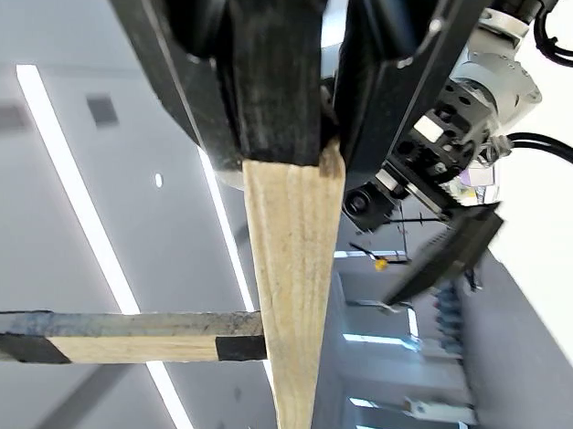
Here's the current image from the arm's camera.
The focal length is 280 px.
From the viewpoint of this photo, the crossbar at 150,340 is 13 centimetres away.
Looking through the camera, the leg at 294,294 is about 9 centimetres away.
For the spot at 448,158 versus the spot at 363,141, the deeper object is the spot at 448,158.
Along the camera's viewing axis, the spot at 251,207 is 7 centimetres out.
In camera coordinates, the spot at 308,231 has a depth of 7 centimetres.
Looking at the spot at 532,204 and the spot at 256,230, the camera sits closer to the spot at 256,230.
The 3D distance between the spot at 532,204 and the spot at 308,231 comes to 72 centimetres.
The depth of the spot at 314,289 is 9 centimetres.
